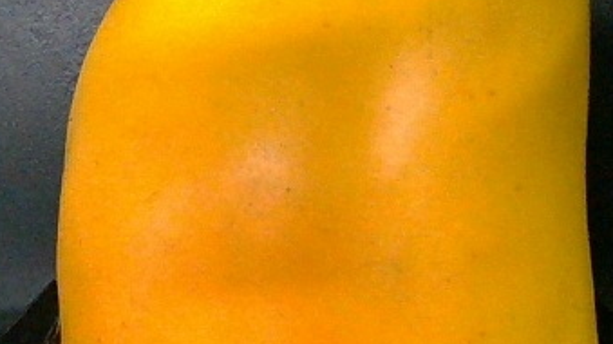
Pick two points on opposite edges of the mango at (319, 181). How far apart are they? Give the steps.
Actual span ≈ 5.4 cm
Opposite edges: (62, 190), (585, 173)
Span in the image = √((585 − 62)² + (190 − 173)²) = 523 px
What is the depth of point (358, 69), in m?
0.064
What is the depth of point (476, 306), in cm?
6.3
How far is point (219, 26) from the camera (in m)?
0.067
